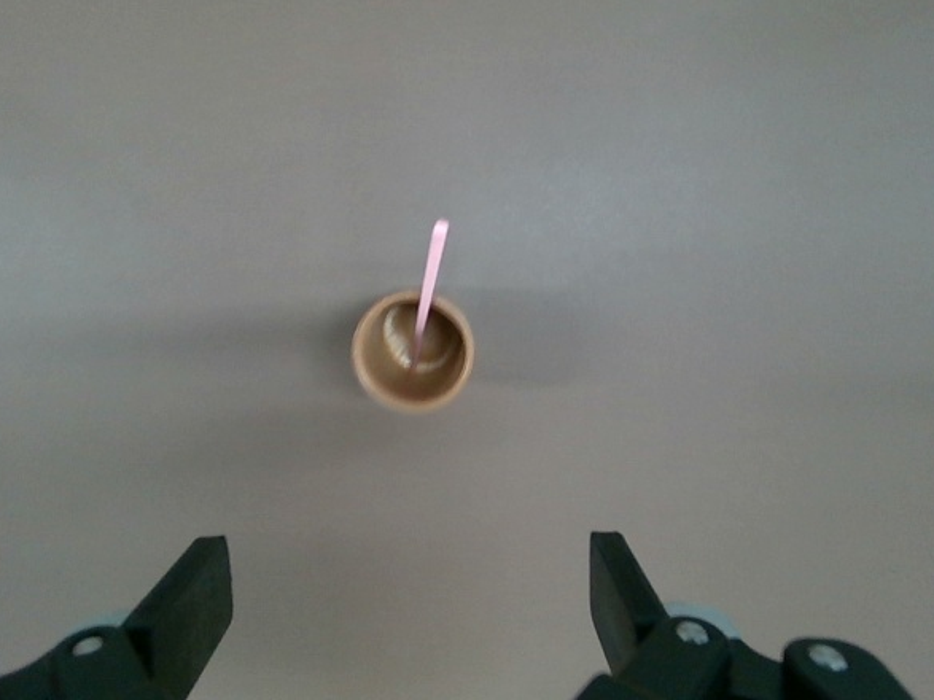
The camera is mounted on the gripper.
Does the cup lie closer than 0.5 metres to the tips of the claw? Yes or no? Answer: yes
